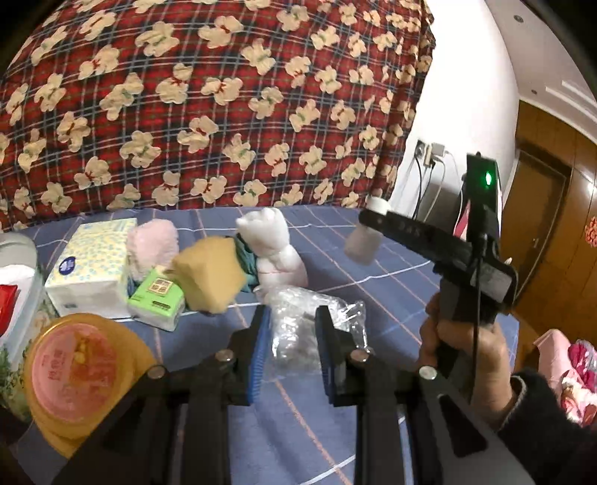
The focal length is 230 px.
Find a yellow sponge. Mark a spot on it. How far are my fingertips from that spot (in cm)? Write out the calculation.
Where the fingertips would meet: at (291, 314), depth ≈ 13.1 cm
Yellow sponge: at (208, 271), depth ≈ 19.3 cm
Ahead = object depth - fingertip depth = 19.3 - 13.1 = 6.2 cm
Right of the fingertips ≈ -7.4 cm
Down from the fingertips ≈ -2.0 cm
Straight-line distance = √(ahead² + right² + down²) = √(6.2² + (-7.4)² + (-2.0)²) = 9.9 cm
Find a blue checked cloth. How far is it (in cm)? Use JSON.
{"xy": [291, 438], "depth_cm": 12.8}
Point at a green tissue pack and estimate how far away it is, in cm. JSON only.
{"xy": [156, 303], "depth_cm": 17.9}
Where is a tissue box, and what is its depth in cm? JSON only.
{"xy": [104, 278], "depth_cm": 14.9}
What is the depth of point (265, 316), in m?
0.110
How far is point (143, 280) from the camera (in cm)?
20.8
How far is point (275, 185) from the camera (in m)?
0.520
